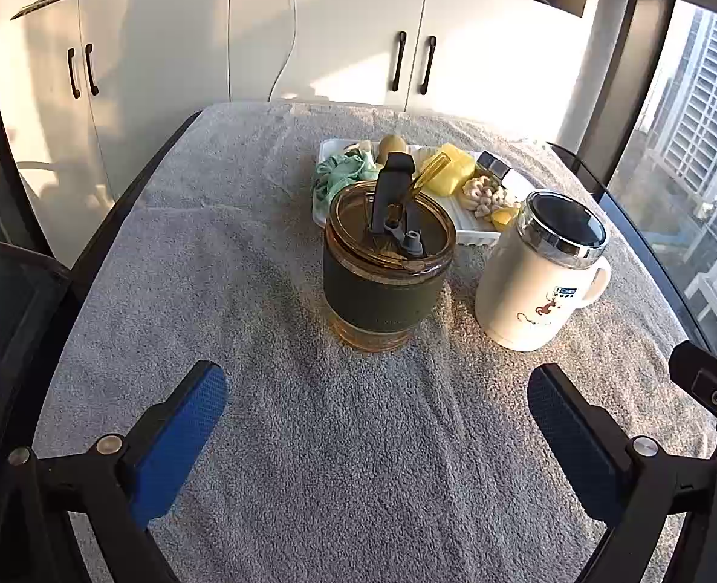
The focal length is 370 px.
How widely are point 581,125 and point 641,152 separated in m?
0.183

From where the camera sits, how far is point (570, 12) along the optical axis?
56.9 centimetres

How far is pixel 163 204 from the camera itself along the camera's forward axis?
0.397m

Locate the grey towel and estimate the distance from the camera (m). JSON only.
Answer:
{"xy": [378, 479], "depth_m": 0.228}

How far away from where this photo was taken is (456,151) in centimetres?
45.6

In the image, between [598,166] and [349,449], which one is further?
[598,166]

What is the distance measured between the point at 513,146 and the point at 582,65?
0.335 meters

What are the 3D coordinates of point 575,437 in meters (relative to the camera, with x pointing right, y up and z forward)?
(0.054, -0.038, 0.078)

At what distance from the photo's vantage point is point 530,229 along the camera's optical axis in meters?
0.249

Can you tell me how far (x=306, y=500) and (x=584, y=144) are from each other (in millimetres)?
908

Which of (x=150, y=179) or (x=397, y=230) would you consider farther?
(x=150, y=179)

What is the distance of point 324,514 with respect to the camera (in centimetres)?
20.8

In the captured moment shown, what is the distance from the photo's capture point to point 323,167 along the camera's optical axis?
36.7 cm

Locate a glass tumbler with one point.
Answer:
(387, 274)

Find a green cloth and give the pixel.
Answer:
(342, 174)

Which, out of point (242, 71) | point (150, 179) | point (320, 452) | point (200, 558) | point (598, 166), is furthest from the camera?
point (598, 166)

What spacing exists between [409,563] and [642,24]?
3.161 feet

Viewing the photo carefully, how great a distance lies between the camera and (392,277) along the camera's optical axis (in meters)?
0.223

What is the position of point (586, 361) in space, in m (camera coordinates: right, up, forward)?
(0.213, -0.070, 0.300)

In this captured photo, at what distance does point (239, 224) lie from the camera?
37.6 centimetres
